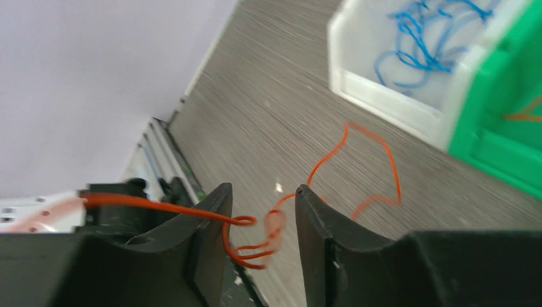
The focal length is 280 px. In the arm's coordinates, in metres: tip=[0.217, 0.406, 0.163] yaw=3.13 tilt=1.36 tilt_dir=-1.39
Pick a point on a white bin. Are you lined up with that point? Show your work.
White bin: at (422, 112)
Where the gripper would land, going straight down: (370, 225)
Gap right in the picture ≈ 0.070 m
Gap up in the picture ≈ 0.065 m
Picture right, in the arm's axes = (cos(yaw), sin(yaw)) = (cos(3.13), sin(3.13)) = (-1.000, 0.012)
Picture up, in the arm's axes = (-sin(yaw), cos(yaw)) = (-0.012, -1.000)
Move = gap right × picture right + gap up × picture up = 0.070 × (-1.000, 0.012) + 0.065 × (-0.012, -1.000) = (-0.071, -0.064) m
New position = tip + move = (0.217, 0.406) + (-0.071, -0.064) = (0.146, 0.342) m
Distance to move = √((-0.071)² + (-0.064)²) = 0.096 m
Lined up (within 0.02 m)? 0.096 ≥ 0.02, so no
